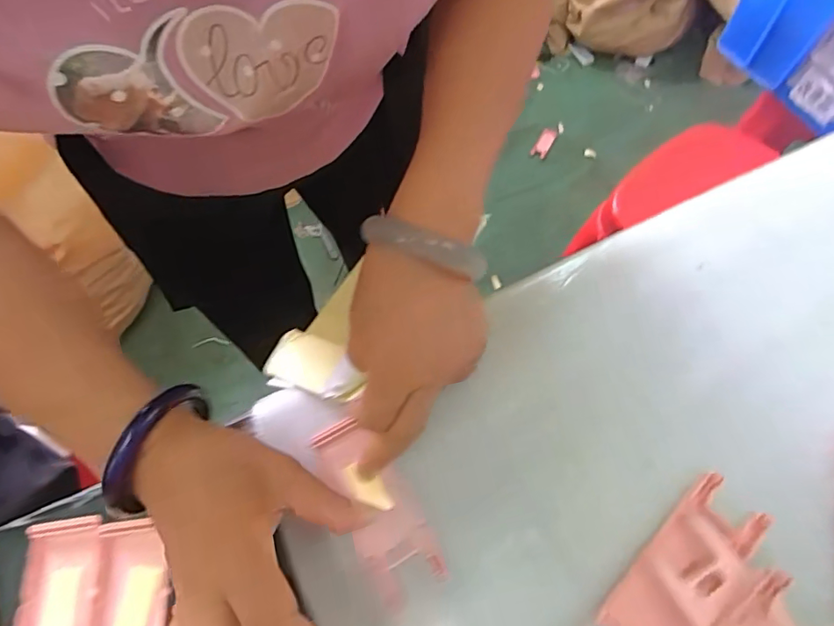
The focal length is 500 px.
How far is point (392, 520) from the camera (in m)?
0.285
